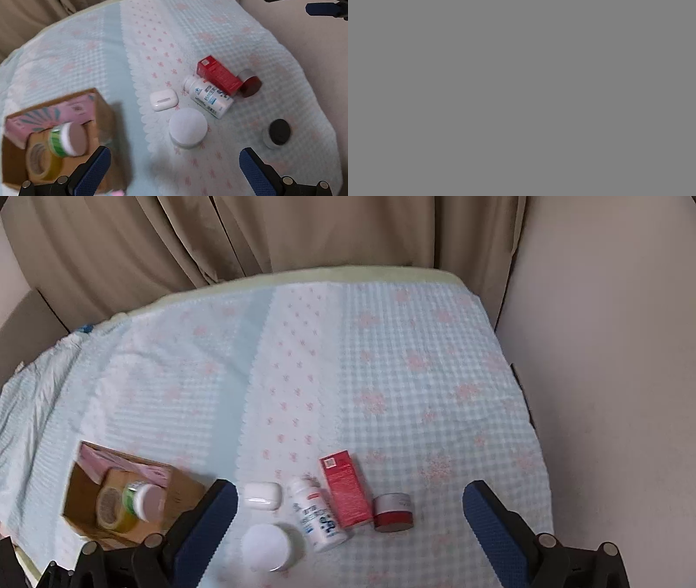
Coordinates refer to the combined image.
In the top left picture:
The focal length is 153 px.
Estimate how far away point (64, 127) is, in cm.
22.0
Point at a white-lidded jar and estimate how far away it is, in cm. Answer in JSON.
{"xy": [187, 130], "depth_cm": 25.2}
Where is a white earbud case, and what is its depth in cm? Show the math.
Pixel: (163, 100)
Edge pixels: (150, 103), (177, 96)
Apparent size = √((177 - 150)² + (103 - 96)²) = 28 px
Real size ≈ 5.6 cm
Depth = focal length · real size / apparent size = 153 · 5.6 / 28 = 30.6 cm
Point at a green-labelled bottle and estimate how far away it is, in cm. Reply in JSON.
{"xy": [68, 139], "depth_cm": 21.7}
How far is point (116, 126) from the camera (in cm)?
29.2
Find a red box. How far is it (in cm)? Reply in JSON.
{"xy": [217, 74], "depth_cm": 30.0}
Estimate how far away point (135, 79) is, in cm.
34.1
